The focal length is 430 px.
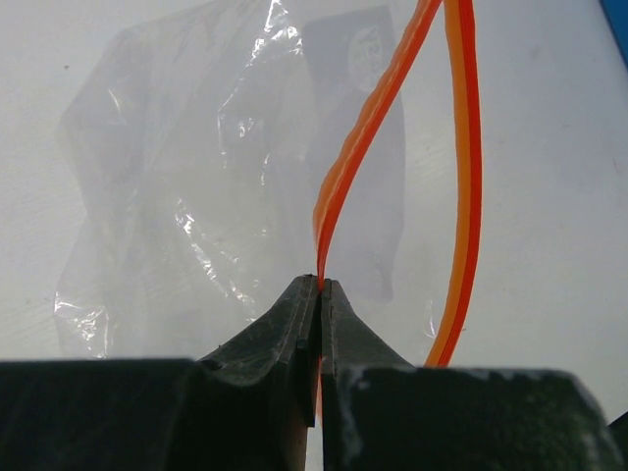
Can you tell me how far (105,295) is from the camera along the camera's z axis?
0.32 metres

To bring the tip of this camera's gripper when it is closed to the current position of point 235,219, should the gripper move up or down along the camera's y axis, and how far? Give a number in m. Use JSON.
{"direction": "up", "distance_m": 0.031}

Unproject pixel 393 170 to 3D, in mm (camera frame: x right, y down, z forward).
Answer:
(70, -57, 371)

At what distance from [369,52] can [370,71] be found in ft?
0.06

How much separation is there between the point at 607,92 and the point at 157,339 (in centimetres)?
48.8

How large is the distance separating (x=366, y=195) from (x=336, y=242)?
49 mm

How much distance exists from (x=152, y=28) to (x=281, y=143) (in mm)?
138

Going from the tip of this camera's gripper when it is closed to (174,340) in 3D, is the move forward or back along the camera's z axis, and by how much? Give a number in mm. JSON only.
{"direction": "forward", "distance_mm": 168}

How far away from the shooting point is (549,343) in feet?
1.23

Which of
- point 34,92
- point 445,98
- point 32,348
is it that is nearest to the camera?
point 32,348

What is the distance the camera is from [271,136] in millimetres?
352

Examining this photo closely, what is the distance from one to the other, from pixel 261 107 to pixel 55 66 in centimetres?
15.8

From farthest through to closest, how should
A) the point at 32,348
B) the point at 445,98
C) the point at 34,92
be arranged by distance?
the point at 445,98 → the point at 34,92 → the point at 32,348

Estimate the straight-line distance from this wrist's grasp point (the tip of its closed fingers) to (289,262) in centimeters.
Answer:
19.4

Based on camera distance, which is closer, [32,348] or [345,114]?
[32,348]

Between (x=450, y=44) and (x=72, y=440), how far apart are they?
1.449 feet

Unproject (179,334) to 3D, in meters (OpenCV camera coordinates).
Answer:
(-0.100, 0.073, 0.319)

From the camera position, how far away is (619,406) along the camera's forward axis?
382 millimetres

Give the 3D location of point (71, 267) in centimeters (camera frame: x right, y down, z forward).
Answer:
(-17.6, 2.3, 31.6)

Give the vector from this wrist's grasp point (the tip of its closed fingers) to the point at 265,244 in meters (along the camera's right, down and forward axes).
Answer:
(-0.041, -0.011, 0.191)

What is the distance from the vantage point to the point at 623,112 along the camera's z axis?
0.42 meters

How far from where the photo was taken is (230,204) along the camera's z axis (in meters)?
0.34

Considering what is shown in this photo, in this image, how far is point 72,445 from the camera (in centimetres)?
3.0

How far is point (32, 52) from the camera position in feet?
1.09

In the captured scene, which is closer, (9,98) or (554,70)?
(9,98)

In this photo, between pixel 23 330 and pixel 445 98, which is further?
pixel 445 98

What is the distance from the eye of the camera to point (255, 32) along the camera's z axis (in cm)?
35.8
